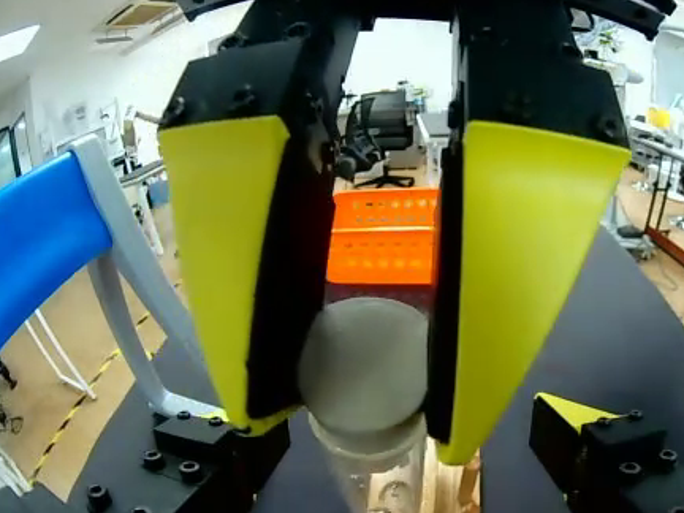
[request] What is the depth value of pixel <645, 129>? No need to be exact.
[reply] 275 cm
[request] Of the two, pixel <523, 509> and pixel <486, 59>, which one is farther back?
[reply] pixel <523, 509>
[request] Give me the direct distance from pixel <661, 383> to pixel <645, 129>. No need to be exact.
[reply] 467 cm
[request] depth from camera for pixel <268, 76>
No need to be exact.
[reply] 7 cm
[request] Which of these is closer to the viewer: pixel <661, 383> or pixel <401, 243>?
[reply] pixel <661, 383>
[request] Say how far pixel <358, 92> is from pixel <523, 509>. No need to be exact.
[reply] 530 cm
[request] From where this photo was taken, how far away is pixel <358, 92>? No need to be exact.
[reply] 473 cm
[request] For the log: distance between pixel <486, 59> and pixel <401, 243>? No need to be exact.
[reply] 34 cm
